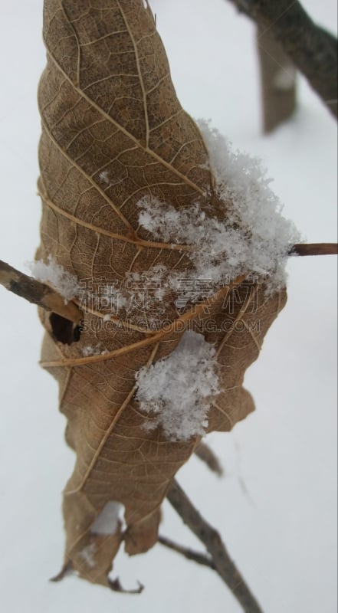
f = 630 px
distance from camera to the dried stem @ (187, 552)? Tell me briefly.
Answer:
From the lens, the dried stem @ (187, 552) is about 146 mm away.
